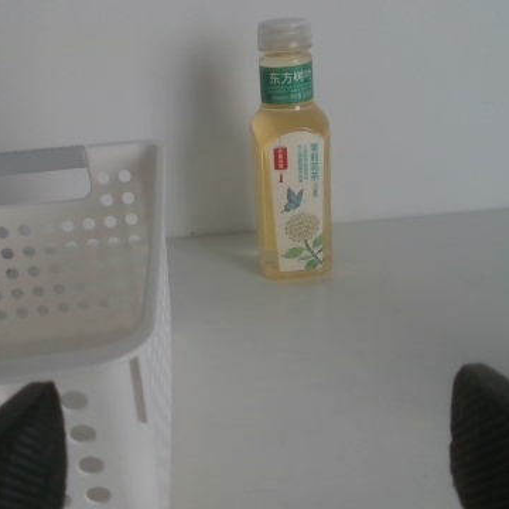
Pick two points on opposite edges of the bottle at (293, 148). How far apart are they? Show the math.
Actual span ≈ 5.9 cm
Edges: (252, 150), (329, 148)
Span in the image = sqrt((329 - 252)^2 + (150 - 148)^2) = 77 px
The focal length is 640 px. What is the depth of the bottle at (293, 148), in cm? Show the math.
Distance from the camera = focal length * actual span / span in the image = 640 * 5.9 / 77 = 49.0 cm
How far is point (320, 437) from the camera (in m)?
0.374
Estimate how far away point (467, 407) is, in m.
0.110
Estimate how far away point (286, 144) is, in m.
0.490
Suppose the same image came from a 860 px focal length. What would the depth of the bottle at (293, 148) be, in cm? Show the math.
Distance from the camera = focal length * actual span / span in the image = 860 * 5.9 / 77 = 65.9 cm
